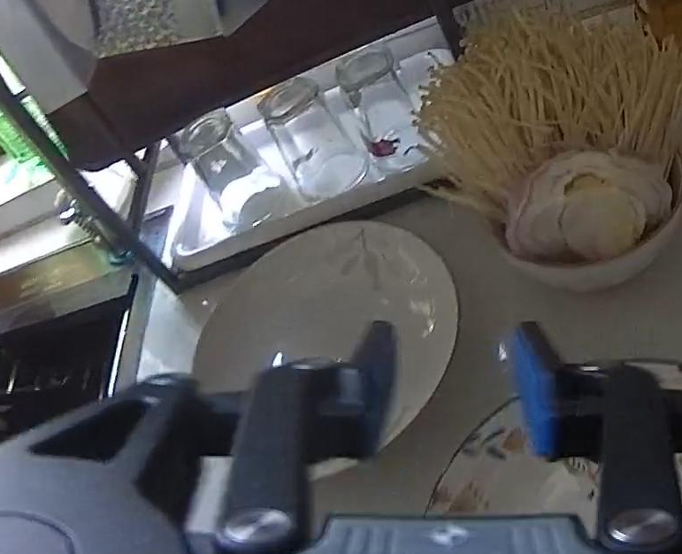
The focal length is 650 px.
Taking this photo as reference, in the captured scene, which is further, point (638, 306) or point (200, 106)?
point (200, 106)

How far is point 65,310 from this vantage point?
0.611 metres

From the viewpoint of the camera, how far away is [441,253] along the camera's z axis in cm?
43.9

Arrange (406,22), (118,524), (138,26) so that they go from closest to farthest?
(118,524), (138,26), (406,22)

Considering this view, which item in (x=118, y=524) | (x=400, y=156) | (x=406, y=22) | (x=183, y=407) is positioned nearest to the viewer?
(x=118, y=524)

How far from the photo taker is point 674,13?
0.413 meters

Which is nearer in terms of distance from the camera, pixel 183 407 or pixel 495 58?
pixel 183 407

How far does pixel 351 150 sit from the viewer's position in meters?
0.516

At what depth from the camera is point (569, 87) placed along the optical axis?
331 mm

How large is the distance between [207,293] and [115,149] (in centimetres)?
14.3

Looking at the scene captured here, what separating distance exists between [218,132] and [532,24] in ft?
0.889

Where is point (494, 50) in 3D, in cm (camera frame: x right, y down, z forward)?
(8.5, -12.7, 34.4)

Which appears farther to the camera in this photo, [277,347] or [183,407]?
[277,347]

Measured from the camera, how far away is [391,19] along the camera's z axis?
1.423 ft

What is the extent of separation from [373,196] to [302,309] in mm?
99

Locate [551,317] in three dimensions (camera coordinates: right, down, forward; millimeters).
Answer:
(124, 26, 374)

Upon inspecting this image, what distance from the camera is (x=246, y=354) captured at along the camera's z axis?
45.1cm

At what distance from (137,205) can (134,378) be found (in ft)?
0.453

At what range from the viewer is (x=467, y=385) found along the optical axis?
1.225ft

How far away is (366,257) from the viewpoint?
448mm

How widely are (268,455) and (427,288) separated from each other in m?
0.325

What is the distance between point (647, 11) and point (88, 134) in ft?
1.521

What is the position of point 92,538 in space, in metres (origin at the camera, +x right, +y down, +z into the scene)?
(-0.025, 0.026, 0.057)
